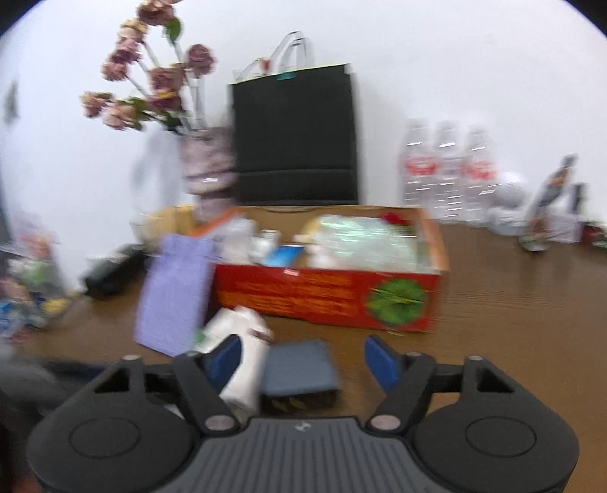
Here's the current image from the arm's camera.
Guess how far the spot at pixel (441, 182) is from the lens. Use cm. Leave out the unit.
52
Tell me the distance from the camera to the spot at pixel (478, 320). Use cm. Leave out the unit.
28
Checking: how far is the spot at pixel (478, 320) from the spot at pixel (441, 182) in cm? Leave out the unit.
35
